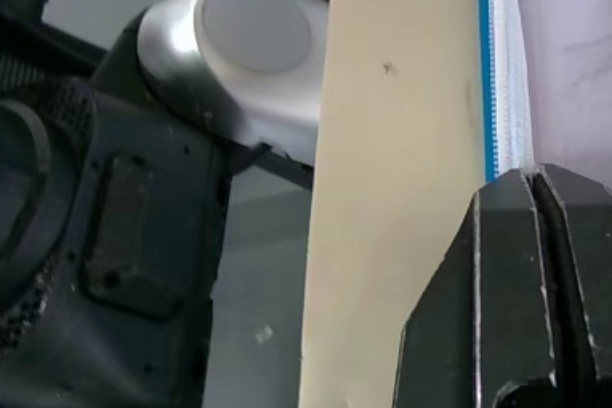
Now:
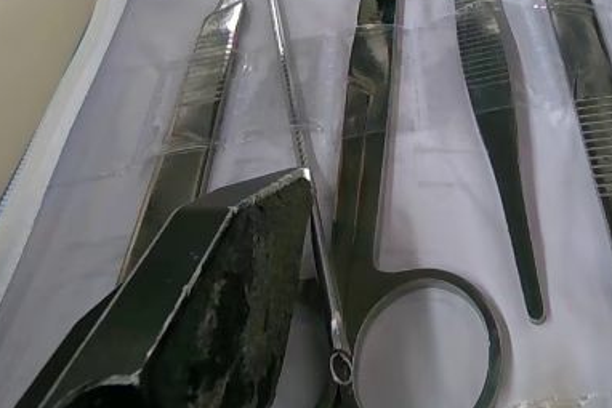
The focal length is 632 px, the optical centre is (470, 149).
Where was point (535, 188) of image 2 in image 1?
out of view
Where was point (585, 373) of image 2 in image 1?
out of view
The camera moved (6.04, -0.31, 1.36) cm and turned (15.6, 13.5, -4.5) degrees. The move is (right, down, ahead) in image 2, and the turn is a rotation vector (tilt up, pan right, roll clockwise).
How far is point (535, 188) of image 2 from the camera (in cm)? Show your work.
Same point in image 1: out of view, so can't triangulate
Estimated depth ~ 11.2 cm
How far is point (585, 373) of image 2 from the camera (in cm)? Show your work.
Same point in image 1: out of view, so can't triangulate
Estimated depth ~ 9.1 cm
